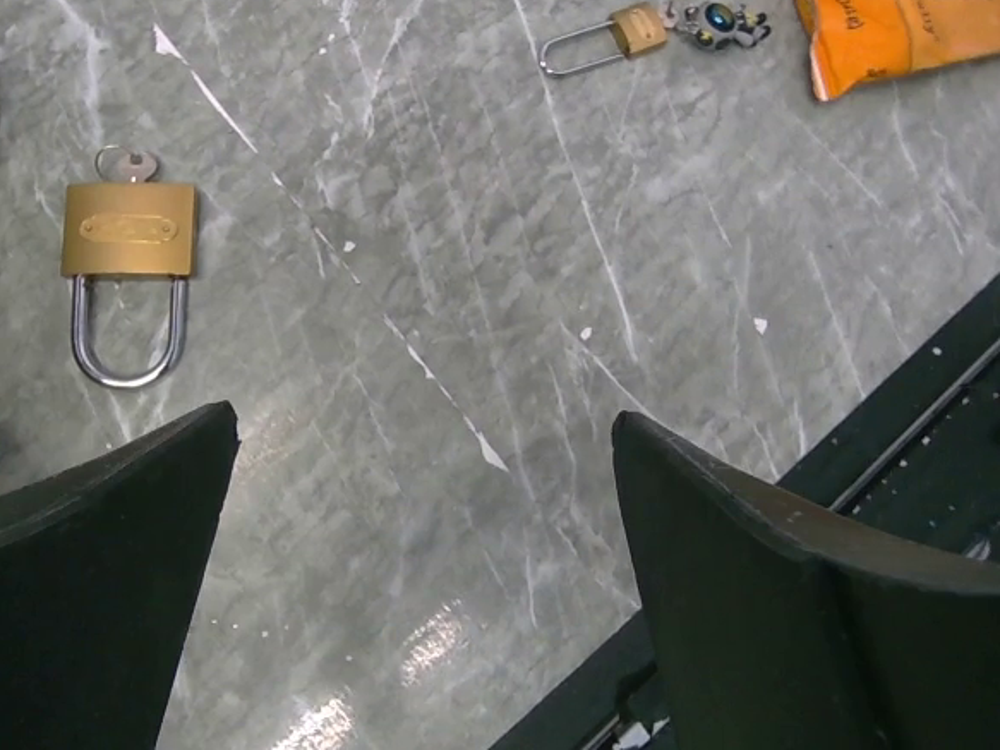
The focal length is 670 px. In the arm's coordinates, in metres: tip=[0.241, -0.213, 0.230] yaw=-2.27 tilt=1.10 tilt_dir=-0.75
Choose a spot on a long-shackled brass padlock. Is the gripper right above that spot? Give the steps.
Long-shackled brass padlock: pixel (129, 227)
Where the gripper would land: (393, 461)
Offset right in the picture ≈ -0.143 m
Offset up in the picture ≈ 0.117 m
Picture right, in the arm's axes = (cos(yaw), sin(yaw)) = (cos(-2.27), sin(-2.27)) = (-0.644, -0.765)
Picture up, in the arm's axes = (-sin(yaw), cos(yaw)) = (0.765, -0.644)
Move = offset right × picture right + offset up × picture up = -0.143 × (-0.644, -0.765) + 0.117 × (0.765, -0.644) = (0.182, 0.034) m
Goal = tip + move = (0.241, -0.213) + (0.182, 0.034) = (0.423, -0.179) m
Distance to move = √(0.182² + 0.034²) = 0.185 m
Lined up (within 0.02 m)? 0.185 ≥ 0.02, so no
